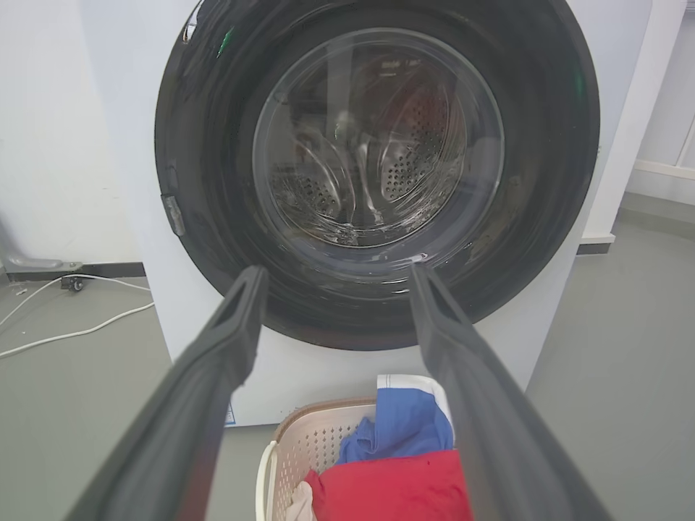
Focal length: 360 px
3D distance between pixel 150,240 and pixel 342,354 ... 31 cm
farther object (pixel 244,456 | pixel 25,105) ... Pixel 25,105
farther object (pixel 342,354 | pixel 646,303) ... Pixel 646,303
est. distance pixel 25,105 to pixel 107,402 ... 75 cm
